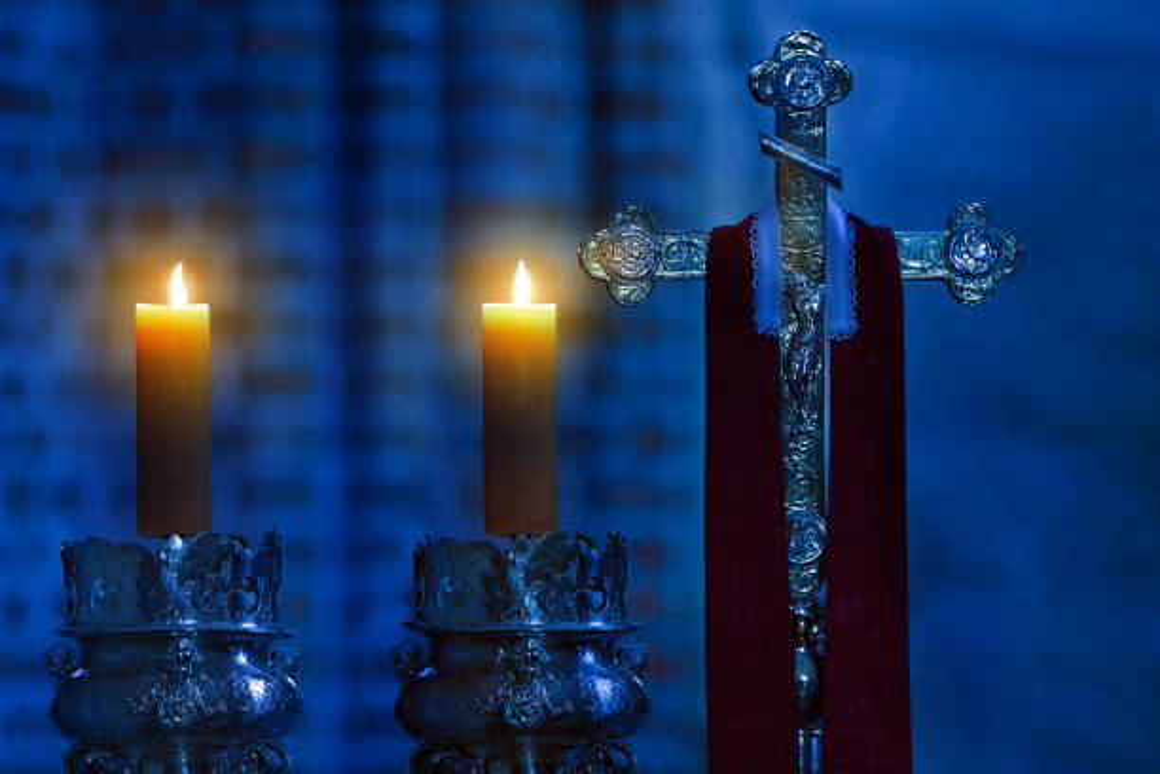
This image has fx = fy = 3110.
Can u tell how long the lit candle near (520, 414) is It measures roughly 0.6 ft.
Could you tell me whether the lit candle near (520, 414) would fit into a gap 0.1 ft wide? Yes or no? No.
How far into the scene is the lit candle near (520, 414), counting from the camera? It's roughly 7.2 ft from the lens.
